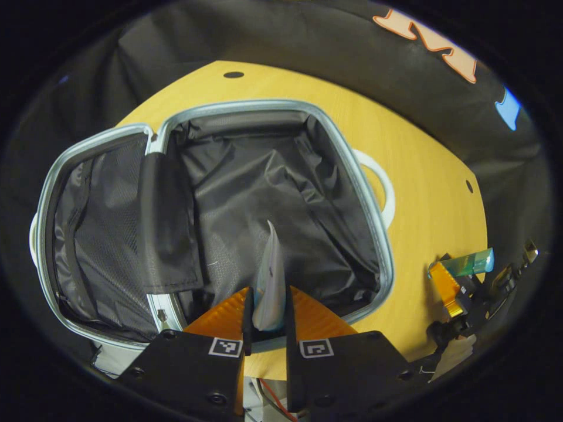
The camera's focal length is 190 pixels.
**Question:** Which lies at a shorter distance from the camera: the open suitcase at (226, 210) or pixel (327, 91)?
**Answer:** the open suitcase at (226, 210)

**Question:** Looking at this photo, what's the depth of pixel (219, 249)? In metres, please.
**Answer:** 0.197 metres

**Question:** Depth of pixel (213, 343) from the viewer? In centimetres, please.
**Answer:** 5.8 centimetres

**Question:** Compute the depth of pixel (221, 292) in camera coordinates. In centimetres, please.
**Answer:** 18.0 centimetres

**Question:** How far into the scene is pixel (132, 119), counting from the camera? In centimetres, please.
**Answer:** 24.7 centimetres

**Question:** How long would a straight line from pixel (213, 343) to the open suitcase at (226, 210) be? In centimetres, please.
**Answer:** 17.5 centimetres

